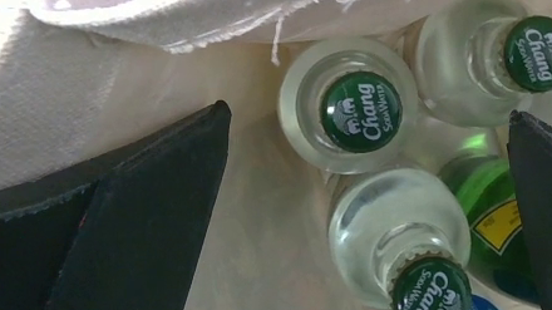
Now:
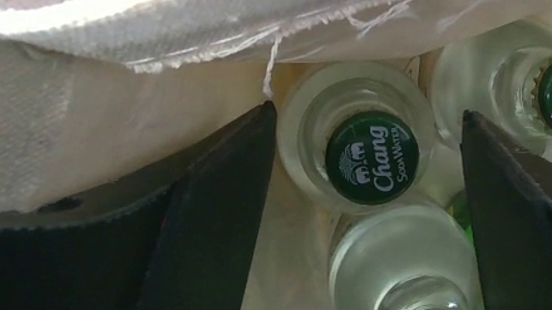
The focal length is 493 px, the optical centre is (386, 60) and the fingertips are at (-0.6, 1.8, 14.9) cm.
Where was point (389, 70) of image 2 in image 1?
[375, 44]
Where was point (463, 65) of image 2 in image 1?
[440, 37]
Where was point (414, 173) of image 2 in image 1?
[398, 124]
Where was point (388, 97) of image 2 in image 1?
[374, 65]
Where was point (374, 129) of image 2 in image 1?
[362, 86]
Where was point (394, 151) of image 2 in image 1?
[380, 104]
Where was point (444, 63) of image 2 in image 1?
[425, 38]
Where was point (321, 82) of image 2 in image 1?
[316, 54]
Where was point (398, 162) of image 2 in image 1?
[384, 114]
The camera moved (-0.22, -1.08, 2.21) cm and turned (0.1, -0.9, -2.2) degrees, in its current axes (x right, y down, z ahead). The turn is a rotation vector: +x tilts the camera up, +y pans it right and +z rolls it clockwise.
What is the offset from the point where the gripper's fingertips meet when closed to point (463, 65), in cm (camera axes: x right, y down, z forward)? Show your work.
In image 1: (440, 37)
Lens distortion: small
With the camera's turn undone = (440, 37) rotated by (-0.1, 0.9, 2.2) degrees = (449, 40)
Shift in y = 40 - 65 = -25 px
Pixels from centre = 40 - 60 = -20 px
Depth = (focal length * move down - pixels from centre * move ahead) / shift = (493 * (-1.08) - (-20) * 2.21) / (-25) = (-532.44 - (-44.2)) / (-25) = -488.24 / (-25) = 19.5 cm
Right of the camera = (x - centre x) * depth / focal length = (463 - 386) * 19.5 / 493 = 3.0 cm
Down from the camera = (y - centre y) * depth / focal length = (65 - 60) * 19.5 / 493 = 0.2 cm
Offset = (right, down, depth) - fingertips = (3.0, 0.2, 19.5) - (-0.6, 1.8, 14.9) = (3.6, -1.6, 4.6) cm
Between the fingers? no
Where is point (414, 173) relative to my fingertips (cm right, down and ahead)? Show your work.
In image 1: (398, 124)
Lens distortion: small
With the camera's turn undone = (398, 124) rotated by (-0.1, 0.9, 2.2) degrees = (403, 125)
Shift in y = 125 - 173 = -48 px
Pixels from centre = 125 - 60 = 65 px
Depth = (focal length * move down - pixels from centre * move ahead) / shift = (493 * (-1.08) - 65 * 2.21) / (-48) = (-532.44 - 143.65) / (-48) = -676.09 / (-48) = 14.1 cm
Right of the camera = (x - centre x) * depth / focal length = (414 - 386) * 14.1 / 493 = 0.8 cm
Down from the camera = (y - centre y) * depth / focal length = (173 - 60) * 14.1 / 493 = 3.2 cm
Offset = (right, down, depth) - fingertips = (0.8, 3.2, 14.1) - (-0.6, 1.8, 14.9) = (1.4, 1.4, -0.8) cm
Between the fingers? yes
